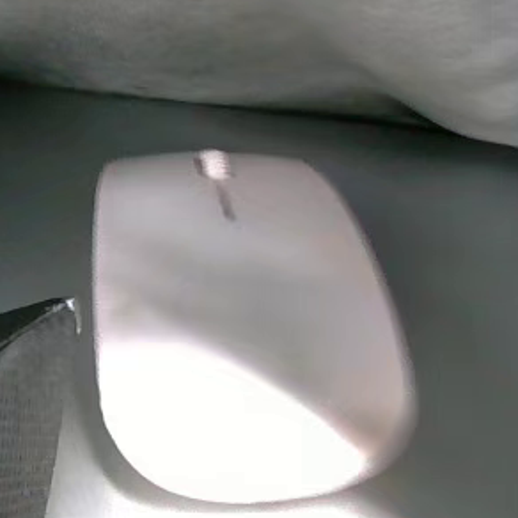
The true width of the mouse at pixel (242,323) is 0.056 m.
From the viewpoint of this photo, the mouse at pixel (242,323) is 0.124 m away.
